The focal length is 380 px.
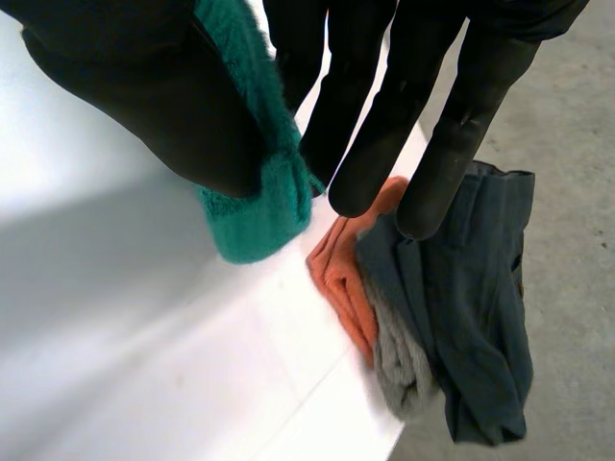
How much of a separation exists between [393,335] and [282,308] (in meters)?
0.107

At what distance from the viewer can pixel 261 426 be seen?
308 mm

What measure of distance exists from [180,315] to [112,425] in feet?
0.263

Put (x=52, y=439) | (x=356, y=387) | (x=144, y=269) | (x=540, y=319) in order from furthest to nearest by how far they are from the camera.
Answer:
1. (x=540, y=319)
2. (x=356, y=387)
3. (x=144, y=269)
4. (x=52, y=439)

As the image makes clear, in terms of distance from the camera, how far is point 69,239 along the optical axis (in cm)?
24.2

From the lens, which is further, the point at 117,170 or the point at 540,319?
the point at 540,319

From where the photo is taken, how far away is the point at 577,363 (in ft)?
2.367

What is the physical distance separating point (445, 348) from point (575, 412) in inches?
26.48

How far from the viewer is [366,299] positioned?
1.237 ft

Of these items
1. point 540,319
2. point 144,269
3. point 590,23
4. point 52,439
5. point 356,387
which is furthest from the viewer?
point 540,319

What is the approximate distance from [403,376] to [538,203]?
481 millimetres

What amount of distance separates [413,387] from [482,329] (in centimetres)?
9.7

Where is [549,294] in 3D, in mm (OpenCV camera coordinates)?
(462, 126, 708)

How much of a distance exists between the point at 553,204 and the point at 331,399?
0.536 metres

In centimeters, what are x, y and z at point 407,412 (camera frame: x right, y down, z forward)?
(9.9, 17.7, 36.0)

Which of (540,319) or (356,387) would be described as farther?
(540,319)

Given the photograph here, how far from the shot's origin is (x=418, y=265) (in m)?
0.316

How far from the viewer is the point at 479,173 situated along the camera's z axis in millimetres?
285

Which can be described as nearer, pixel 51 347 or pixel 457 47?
pixel 51 347

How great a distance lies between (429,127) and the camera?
0.724m

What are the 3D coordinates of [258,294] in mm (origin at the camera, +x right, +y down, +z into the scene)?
(-41, 60, 338)

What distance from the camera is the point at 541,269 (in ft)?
2.295

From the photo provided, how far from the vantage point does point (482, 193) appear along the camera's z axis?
0.275 m
